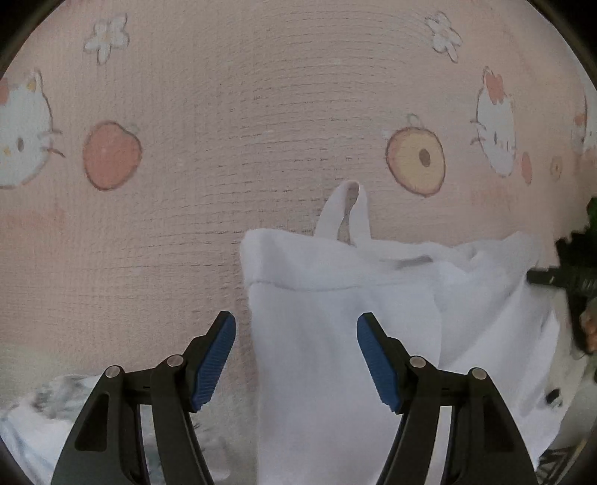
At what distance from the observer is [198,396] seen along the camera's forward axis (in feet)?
0.20

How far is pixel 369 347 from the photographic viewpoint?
94 millimetres

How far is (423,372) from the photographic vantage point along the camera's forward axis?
0.07 meters

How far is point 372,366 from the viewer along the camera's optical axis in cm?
8.7

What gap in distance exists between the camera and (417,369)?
67mm

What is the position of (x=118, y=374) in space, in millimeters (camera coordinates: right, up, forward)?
(-68, -47, 58)

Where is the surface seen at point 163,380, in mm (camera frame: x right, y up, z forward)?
(-45, -44, 60)

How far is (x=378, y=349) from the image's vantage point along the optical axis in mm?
85

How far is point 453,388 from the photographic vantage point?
2.26 inches

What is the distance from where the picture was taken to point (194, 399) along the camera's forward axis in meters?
0.06
